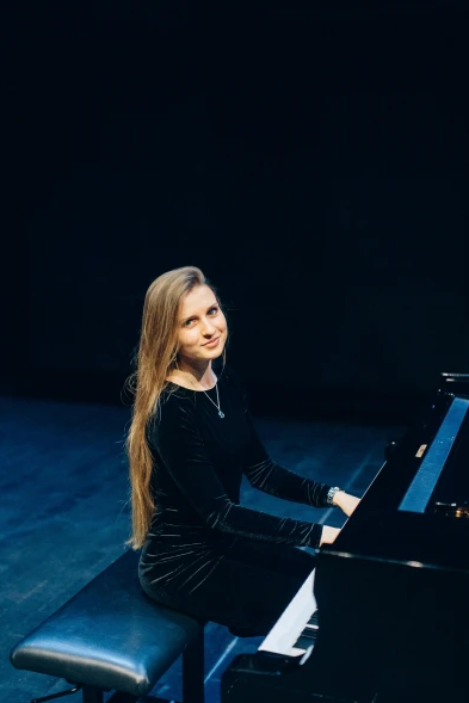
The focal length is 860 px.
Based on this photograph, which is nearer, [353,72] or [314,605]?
[314,605]

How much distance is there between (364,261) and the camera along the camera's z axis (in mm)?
5818

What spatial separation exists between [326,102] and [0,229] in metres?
3.43

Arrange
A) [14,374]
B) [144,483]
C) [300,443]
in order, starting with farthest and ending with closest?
[14,374]
[300,443]
[144,483]

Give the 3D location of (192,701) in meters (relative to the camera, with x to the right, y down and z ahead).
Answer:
(-0.12, 1.04, 2.55)

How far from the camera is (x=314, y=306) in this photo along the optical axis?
235 inches

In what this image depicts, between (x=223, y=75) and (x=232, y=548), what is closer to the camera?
(x=232, y=548)

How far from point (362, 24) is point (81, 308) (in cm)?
282

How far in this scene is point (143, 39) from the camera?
19.4ft

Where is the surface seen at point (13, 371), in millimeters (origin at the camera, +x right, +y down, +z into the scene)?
(-1944, 178, 7489)

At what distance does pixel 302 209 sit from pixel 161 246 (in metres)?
1.06

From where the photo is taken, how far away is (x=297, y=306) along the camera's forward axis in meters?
5.98

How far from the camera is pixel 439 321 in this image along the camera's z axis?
5.75 metres

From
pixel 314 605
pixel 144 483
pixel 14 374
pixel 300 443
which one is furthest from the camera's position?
pixel 14 374

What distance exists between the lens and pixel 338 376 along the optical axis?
601cm

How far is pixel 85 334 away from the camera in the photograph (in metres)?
6.45

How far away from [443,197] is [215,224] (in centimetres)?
156

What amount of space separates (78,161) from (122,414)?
6.20 feet

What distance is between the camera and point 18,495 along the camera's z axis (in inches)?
179

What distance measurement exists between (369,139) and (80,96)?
6.98ft

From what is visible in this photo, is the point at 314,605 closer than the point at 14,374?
Yes

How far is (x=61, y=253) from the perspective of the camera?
6.42 m

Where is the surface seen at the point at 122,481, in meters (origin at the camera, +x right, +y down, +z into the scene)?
(-0.63, 0.73, 4.80)
